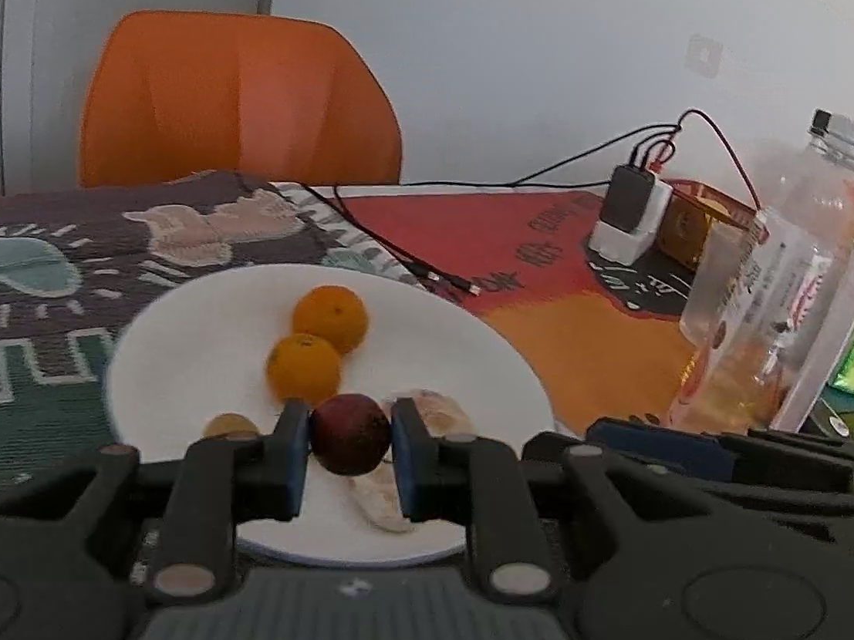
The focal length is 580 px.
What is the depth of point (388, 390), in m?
0.302
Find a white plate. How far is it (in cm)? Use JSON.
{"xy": [190, 358], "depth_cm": 27.5}
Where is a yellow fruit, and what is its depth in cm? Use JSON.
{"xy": [328, 312], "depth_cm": 30.5}
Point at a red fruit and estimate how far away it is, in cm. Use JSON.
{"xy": [349, 427], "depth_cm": 13.0}
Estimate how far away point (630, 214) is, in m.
0.571
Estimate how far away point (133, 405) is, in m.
0.221
